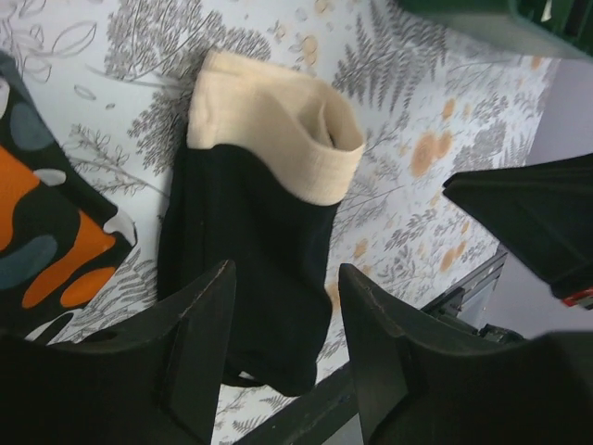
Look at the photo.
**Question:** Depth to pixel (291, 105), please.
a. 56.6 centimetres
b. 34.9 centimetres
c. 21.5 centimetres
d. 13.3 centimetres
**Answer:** c. 21.5 centimetres

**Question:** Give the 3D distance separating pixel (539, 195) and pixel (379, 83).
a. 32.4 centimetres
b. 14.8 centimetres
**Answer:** b. 14.8 centimetres

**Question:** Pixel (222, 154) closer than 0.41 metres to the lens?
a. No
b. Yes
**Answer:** b. Yes

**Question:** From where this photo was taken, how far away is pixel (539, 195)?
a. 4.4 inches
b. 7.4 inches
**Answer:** b. 7.4 inches

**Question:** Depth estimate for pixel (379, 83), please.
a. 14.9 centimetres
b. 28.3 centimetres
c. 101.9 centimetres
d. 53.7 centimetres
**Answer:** b. 28.3 centimetres

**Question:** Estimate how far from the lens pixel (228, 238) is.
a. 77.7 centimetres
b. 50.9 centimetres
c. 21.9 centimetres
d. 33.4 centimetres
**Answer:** c. 21.9 centimetres

